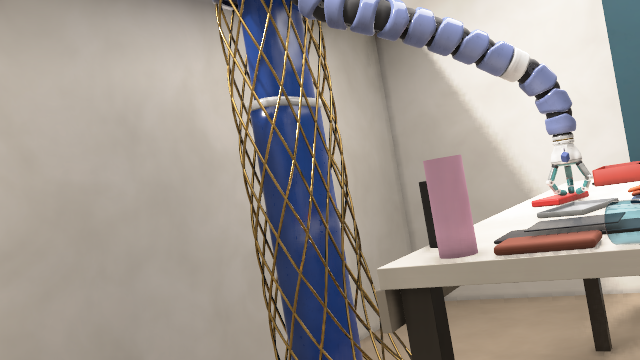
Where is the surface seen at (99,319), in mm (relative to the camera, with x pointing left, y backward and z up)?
(748, -2013, -473)

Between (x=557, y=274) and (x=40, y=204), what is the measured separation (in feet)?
5.24

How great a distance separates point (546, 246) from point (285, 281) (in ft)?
3.49

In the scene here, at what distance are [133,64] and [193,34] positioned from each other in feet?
1.32

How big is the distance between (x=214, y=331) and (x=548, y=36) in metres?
2.60

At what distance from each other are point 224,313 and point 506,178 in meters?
2.10

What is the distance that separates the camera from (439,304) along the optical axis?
110.2 centimetres

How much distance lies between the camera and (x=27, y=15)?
77.12 inches

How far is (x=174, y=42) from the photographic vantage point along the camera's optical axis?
2511mm

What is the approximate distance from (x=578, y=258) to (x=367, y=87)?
315.1 cm

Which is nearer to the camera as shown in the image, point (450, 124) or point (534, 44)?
point (534, 44)

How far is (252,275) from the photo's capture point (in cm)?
270.5

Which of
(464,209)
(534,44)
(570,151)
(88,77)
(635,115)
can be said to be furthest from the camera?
(534,44)

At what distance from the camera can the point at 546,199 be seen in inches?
67.77

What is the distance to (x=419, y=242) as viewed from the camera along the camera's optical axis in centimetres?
412.0

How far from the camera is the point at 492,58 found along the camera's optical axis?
1.69 meters

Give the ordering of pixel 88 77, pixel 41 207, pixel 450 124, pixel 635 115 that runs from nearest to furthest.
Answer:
pixel 41 207 < pixel 88 77 < pixel 635 115 < pixel 450 124

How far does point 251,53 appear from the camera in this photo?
74.74 inches

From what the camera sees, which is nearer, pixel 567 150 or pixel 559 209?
pixel 559 209

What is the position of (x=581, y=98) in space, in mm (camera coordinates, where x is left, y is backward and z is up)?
(-1541, -3499, 480)

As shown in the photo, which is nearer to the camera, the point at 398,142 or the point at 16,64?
the point at 16,64

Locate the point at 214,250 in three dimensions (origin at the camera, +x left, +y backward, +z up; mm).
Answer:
(449, -2524, -300)

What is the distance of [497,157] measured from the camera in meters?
3.79
